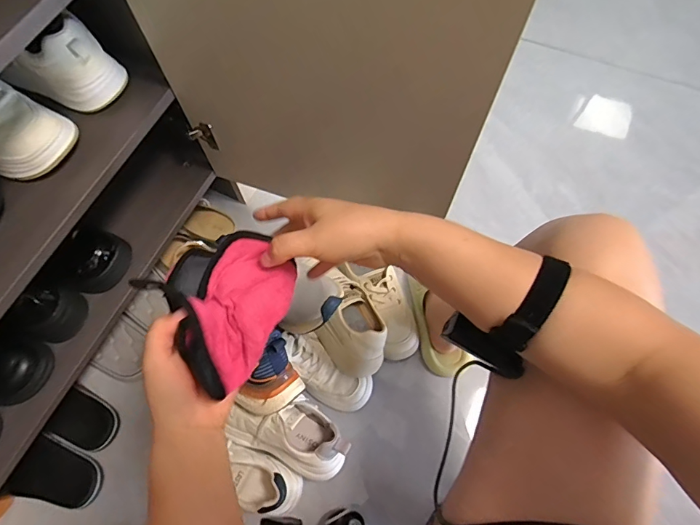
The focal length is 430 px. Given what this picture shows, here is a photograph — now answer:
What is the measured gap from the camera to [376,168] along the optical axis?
650 millimetres

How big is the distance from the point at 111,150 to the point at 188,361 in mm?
399

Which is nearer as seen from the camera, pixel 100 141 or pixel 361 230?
pixel 361 230

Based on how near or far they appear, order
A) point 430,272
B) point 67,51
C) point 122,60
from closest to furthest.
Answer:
point 430,272, point 67,51, point 122,60

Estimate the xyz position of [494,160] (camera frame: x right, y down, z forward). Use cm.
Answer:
(32.1, -22.8, 97.2)

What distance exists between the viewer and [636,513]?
35.6 centimetres

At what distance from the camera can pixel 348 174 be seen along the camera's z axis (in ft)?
2.223

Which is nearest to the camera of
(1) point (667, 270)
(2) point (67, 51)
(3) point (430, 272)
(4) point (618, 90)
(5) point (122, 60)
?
(3) point (430, 272)

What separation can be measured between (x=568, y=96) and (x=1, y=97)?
1.119 metres

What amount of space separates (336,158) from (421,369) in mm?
413

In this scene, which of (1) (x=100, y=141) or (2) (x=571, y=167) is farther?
(2) (x=571, y=167)

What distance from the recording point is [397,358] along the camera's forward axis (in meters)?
0.783

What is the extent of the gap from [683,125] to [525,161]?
380 mm

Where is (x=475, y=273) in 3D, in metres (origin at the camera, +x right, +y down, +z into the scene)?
(0.093, 0.008, 0.327)

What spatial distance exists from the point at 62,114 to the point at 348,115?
0.392 metres

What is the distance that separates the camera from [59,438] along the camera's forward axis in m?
0.730

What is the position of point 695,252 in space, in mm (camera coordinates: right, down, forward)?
(690, -20, 890)

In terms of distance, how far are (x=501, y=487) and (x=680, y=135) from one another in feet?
3.210

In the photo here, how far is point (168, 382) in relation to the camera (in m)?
0.337

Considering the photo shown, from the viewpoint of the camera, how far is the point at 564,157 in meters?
0.984

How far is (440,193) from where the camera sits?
62.3cm

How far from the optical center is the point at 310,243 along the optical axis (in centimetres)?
35.1

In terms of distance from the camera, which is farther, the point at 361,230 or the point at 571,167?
the point at 571,167
